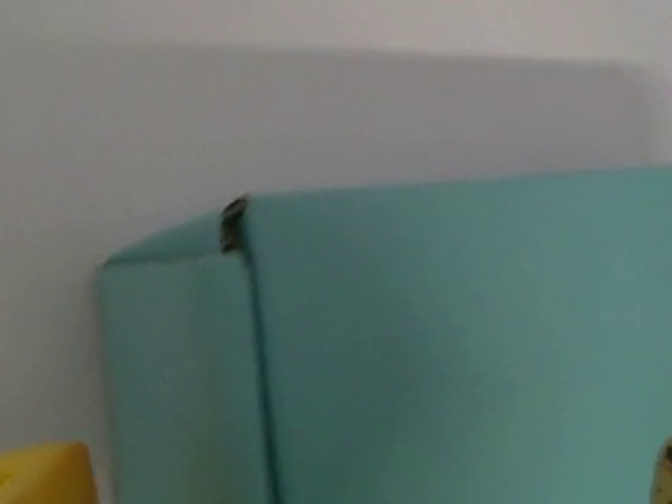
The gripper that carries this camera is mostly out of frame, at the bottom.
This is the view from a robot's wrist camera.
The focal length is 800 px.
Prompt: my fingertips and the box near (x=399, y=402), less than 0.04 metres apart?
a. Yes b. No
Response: a

